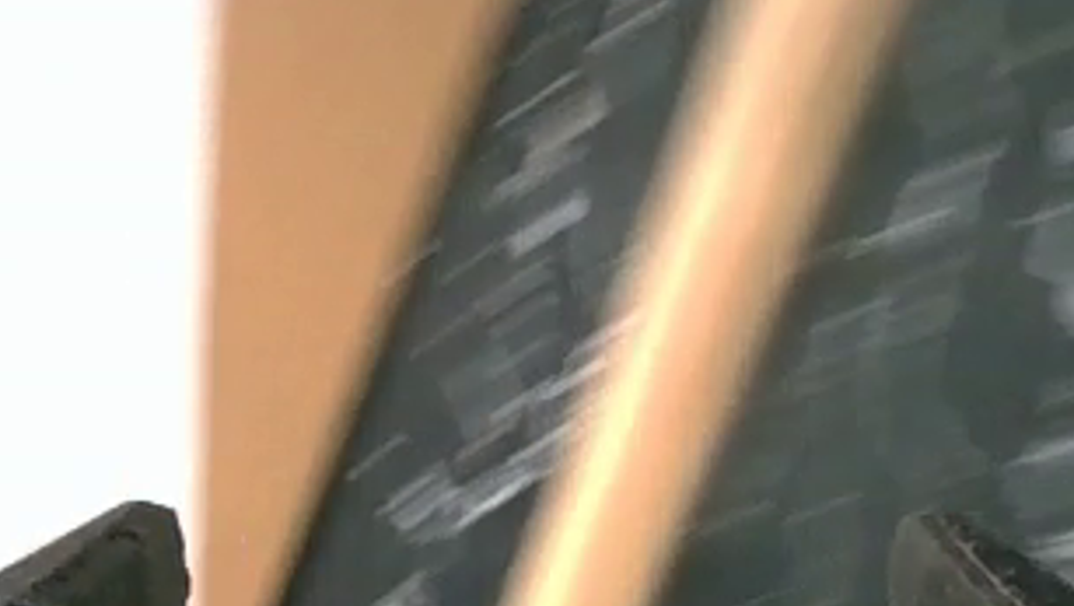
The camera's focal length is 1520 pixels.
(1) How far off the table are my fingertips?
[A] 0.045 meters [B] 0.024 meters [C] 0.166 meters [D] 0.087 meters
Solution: [C]
